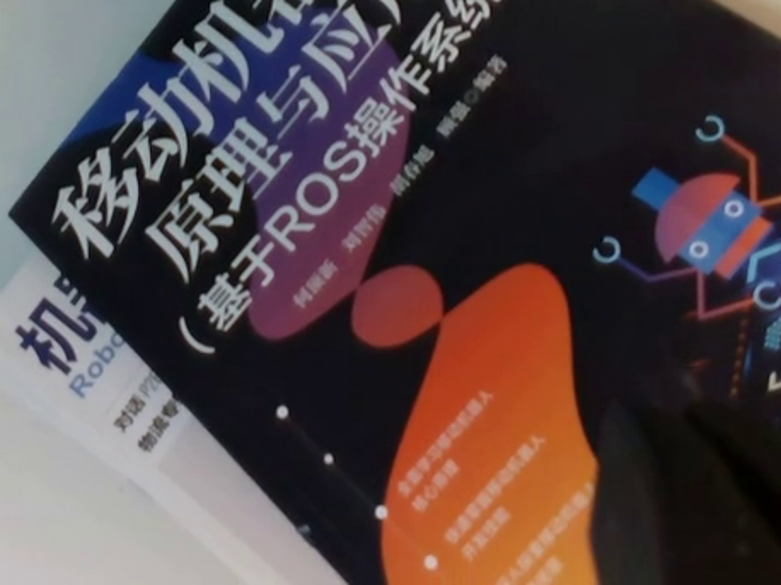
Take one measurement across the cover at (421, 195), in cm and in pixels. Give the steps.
True size ~ 19.0 cm
Endpoints: (176, 2), (682, 401)
Size in the image = sqrt((682 - 176)**2 + (401 - 2)**2) = 644 px
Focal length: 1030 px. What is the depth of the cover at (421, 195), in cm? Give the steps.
Distance = focal length * true size / size in the image = 1030 * 19.0 / 644 = 30.4 cm
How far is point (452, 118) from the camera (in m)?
0.289
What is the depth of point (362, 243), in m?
0.290
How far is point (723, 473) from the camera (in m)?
0.096
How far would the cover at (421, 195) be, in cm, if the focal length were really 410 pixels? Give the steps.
Distance = focal length * true size / size in the image = 410 * 19.0 / 644 = 12.1 cm
